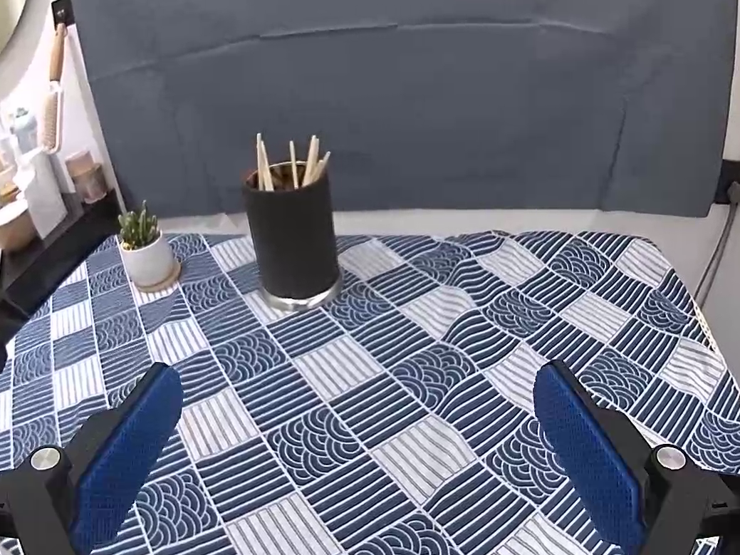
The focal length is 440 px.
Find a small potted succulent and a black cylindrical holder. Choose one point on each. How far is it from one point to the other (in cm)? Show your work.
Small potted succulent: pixel (147, 244), depth ≈ 60.0 cm
Black cylindrical holder: pixel (291, 240), depth ≈ 51.5 cm
Difference across the image ≈ 23.0 cm
Depth difference = 60.0 - 51.5 = 8.5 cm
Straight-line distance = √(difference across the image² + depth difference²) = √(23.0² + 8.5²) = 24.5 cm
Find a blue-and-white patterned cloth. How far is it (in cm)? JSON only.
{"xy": [425, 361], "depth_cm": 46.4}
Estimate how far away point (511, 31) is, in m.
0.552
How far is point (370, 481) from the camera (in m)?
0.344
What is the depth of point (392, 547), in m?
0.287
